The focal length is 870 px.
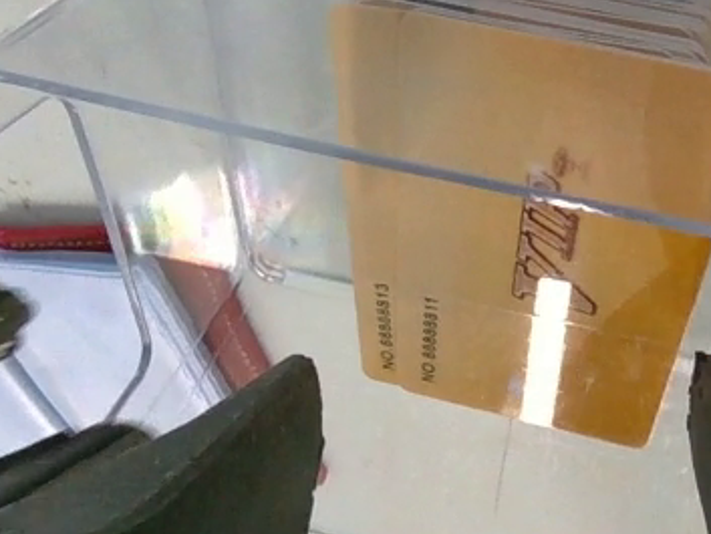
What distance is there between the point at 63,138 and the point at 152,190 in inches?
0.89

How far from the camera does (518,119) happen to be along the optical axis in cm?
13.2

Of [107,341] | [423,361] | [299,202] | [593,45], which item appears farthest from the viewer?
[107,341]

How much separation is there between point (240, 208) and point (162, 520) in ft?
0.42

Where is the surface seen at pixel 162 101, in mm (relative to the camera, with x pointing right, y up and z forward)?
(-40, 35, 195)

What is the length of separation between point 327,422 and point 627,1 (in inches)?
6.27

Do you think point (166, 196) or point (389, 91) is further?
point (166, 196)

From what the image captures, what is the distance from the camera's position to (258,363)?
9.67 inches

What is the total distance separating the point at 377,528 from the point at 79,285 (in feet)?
0.41

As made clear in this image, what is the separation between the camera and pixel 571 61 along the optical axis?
0.406 ft

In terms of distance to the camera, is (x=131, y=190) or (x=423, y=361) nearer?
(x=423, y=361)

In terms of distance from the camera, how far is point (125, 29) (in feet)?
0.61

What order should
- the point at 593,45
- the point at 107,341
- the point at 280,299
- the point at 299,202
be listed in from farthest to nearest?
the point at 107,341
the point at 280,299
the point at 299,202
the point at 593,45

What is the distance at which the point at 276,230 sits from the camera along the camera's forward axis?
0.21m

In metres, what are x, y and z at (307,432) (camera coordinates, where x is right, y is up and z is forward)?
(-0.007, -0.026, 0.141)

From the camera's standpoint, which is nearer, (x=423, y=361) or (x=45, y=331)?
(x=423, y=361)

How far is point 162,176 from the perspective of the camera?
211 millimetres

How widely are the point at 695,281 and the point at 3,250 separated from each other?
0.598ft

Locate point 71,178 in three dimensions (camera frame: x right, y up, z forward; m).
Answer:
(-0.067, 0.021, 0.224)

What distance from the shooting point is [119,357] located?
0.826 feet

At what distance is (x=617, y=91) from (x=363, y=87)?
40mm

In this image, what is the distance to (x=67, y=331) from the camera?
25.2 centimetres

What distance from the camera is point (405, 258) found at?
6.35 inches
